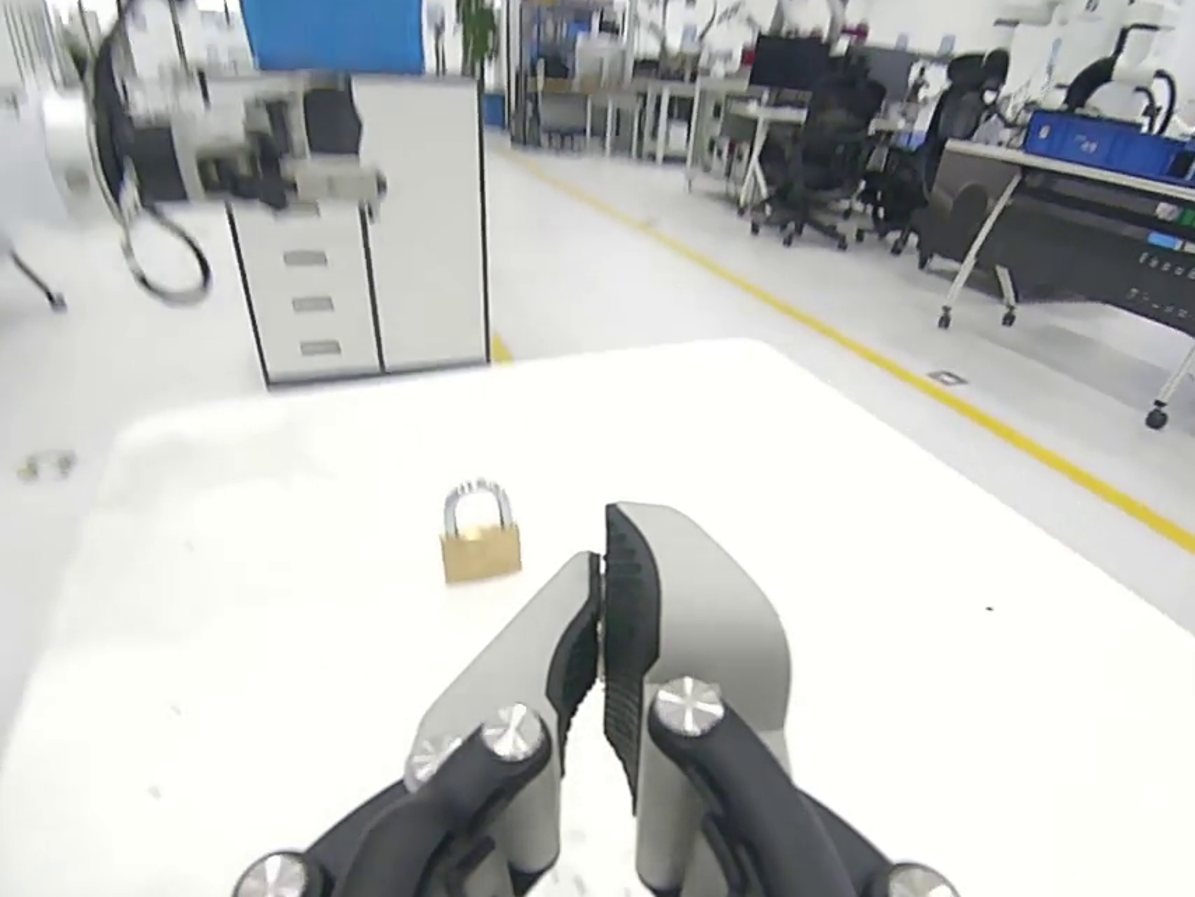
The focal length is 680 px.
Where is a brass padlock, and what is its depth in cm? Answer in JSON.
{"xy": [476, 554], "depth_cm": 38.5}
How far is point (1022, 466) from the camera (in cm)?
201.9
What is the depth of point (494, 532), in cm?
38.2
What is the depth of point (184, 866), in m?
0.256
